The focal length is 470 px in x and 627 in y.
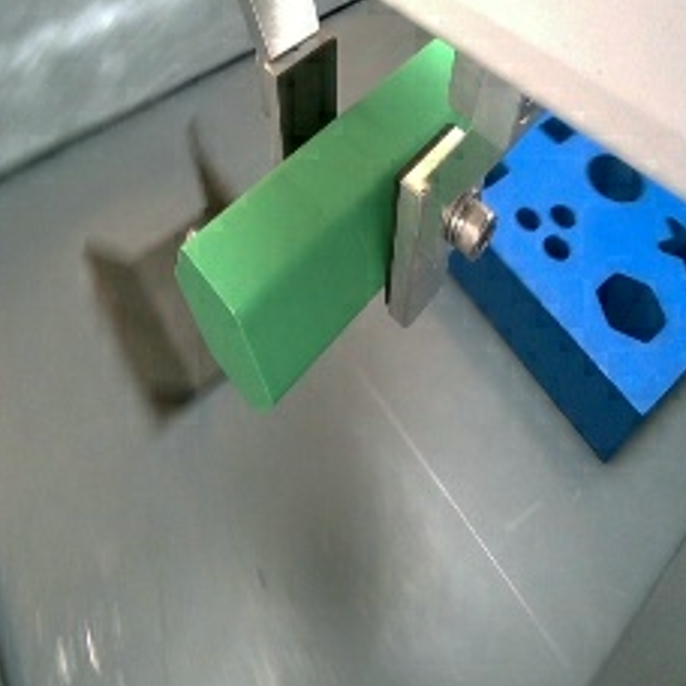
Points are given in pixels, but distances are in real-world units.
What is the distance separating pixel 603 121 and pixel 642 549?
298mm

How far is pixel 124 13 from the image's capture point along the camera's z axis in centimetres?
46.4

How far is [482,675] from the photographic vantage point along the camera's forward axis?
0.259m

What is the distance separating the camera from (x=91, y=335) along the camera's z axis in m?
0.356

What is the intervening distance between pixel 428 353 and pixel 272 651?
18.3 centimetres

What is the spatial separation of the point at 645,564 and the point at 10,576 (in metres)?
0.382

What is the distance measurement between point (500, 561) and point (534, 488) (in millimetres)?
44

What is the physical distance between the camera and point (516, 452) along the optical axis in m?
0.316

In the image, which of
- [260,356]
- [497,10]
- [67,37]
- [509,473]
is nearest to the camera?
[497,10]

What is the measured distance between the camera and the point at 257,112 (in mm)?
478

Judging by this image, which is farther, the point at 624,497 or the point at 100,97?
the point at 100,97

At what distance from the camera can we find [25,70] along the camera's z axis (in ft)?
1.415

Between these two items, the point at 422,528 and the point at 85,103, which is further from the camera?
the point at 85,103

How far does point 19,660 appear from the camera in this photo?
0.260 m

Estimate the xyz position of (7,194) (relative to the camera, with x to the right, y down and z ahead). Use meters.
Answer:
(-0.313, -0.104, 0.426)

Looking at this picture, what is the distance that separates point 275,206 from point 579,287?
0.266 meters

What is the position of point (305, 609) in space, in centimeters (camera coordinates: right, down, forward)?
(-2.2, 11.6, 27.3)

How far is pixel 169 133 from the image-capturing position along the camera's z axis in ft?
1.520

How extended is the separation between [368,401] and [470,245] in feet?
0.745

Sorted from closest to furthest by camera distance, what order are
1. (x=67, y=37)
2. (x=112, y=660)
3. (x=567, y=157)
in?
(x=112, y=660)
(x=567, y=157)
(x=67, y=37)

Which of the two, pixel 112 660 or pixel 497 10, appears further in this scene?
pixel 112 660

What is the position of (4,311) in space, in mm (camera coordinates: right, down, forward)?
(-271, -19, 366)

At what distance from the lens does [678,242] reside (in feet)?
1.122
